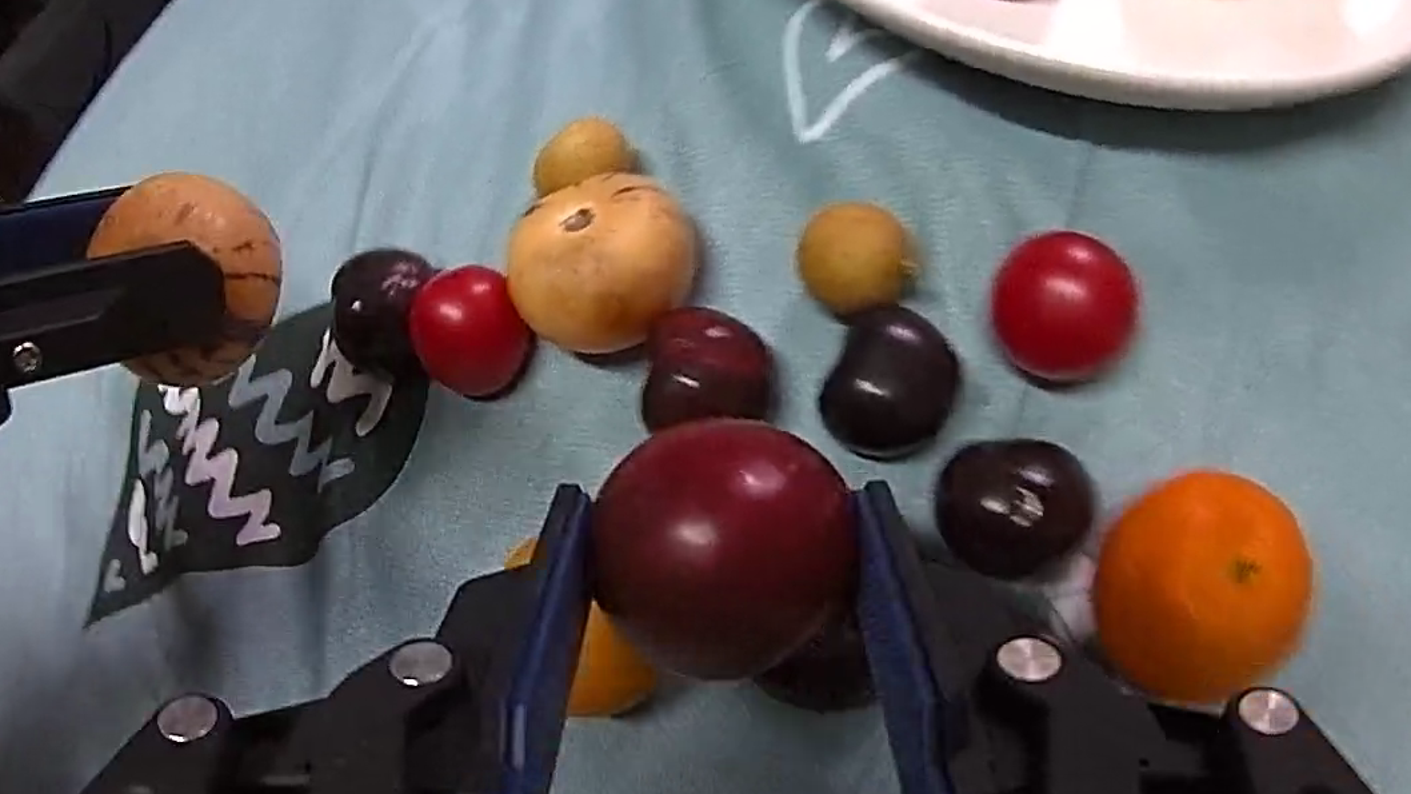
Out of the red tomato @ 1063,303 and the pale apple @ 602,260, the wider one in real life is the pale apple.
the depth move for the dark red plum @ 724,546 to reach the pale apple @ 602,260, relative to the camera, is farther
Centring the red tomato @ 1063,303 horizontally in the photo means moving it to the left.
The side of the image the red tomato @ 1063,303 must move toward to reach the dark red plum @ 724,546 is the left.
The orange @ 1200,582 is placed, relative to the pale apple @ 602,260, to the right in this shot.
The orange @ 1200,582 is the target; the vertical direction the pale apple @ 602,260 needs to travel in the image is down.
